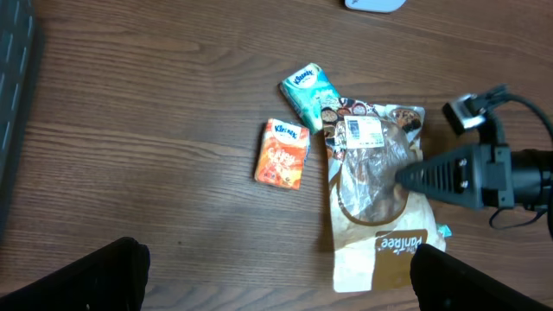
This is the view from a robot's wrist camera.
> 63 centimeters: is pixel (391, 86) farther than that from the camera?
no
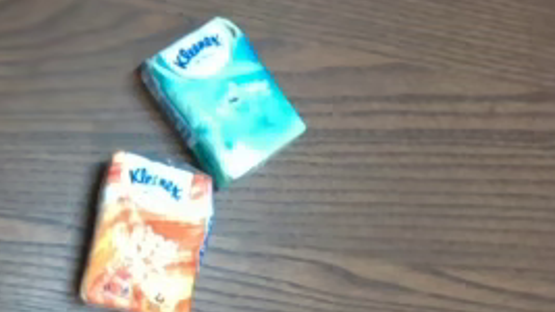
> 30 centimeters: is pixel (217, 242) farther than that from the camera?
yes
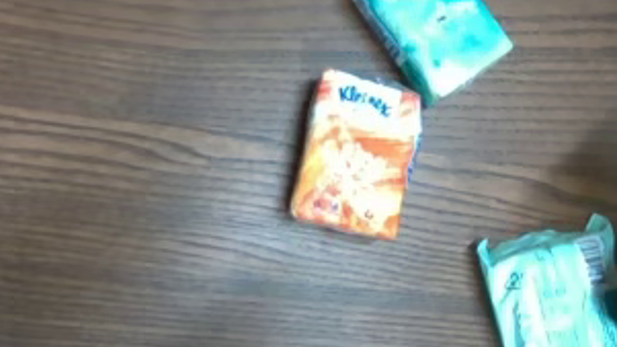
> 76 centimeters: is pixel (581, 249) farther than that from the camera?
no
